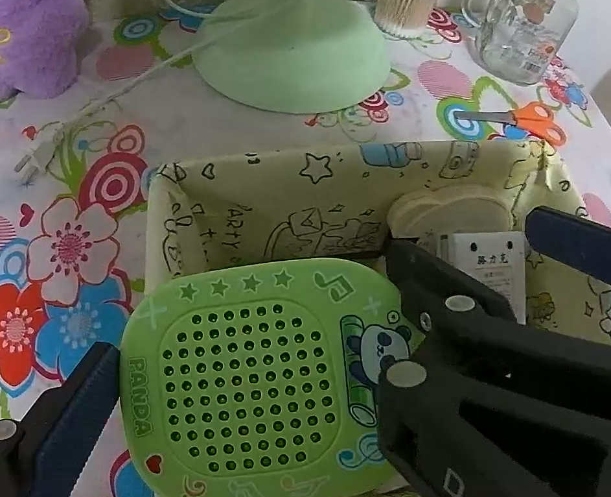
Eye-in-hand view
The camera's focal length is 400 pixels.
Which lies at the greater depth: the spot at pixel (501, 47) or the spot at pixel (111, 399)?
the spot at pixel (501, 47)

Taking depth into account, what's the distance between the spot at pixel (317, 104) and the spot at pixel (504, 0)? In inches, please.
approx. 8.4 inches

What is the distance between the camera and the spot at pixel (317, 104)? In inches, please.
approx. 11.3 inches

